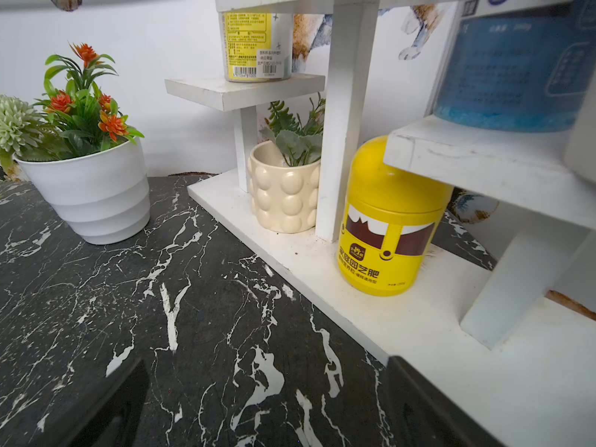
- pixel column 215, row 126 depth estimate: 461 millimetres
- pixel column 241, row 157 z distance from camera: 360 millimetres
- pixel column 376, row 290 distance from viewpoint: 232 millimetres
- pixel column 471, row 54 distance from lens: 131 millimetres
